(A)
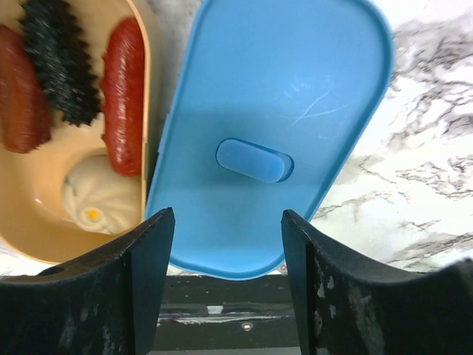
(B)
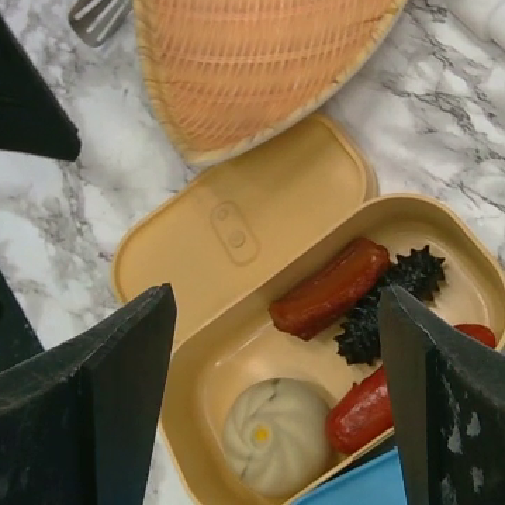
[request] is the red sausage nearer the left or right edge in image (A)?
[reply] Left.
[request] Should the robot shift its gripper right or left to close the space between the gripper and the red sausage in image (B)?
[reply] Right.
